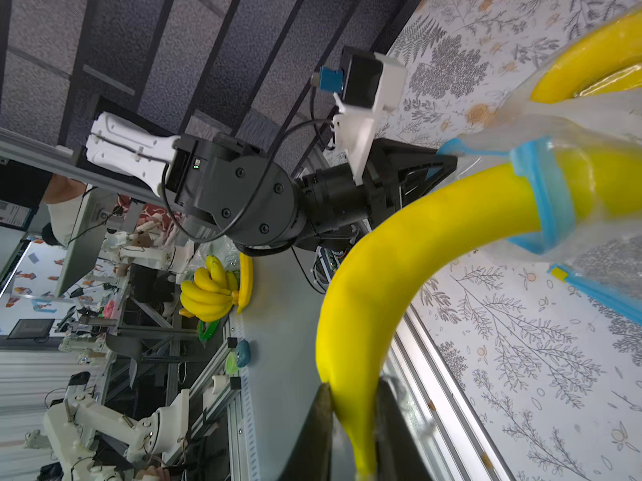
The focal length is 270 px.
**Question:** Report the depth value at the point at column 498, row 427. Use a full sentence.
**Answer:** The z-distance from the camera to the point at column 498, row 427 is 0.26 metres.

**Question:** Is the point at column 63, row 47 or is the point at column 516, row 393 the farther one from the camera? Use a full sentence.
**Answer:** As for the point at column 63, row 47 and the point at column 516, row 393, the farther away is the point at column 63, row 47.

**Question:** Range to the point at column 225, row 45? Use a full sentence.
**Answer:** The point at column 225, row 45 appears at a camera distance of 0.54 metres.

**Question:** camera to the point at column 427, row 441 longer than camera to the point at column 597, row 350?
**Answer:** Yes

**Question:** Please tell me the depth of the point at column 625, row 19 as seen from the camera. Use a full sentence.
**Answer:** The distance between the camera and the point at column 625, row 19 comes out to 0.20 metres.

**Question:** If I drew a straight line from the point at column 498, row 427 to the point at column 516, row 393, how long would it be? Use a full sentence.
**Answer:** Measured point to point, the point at column 498, row 427 and the point at column 516, row 393 are 0.04 metres apart.

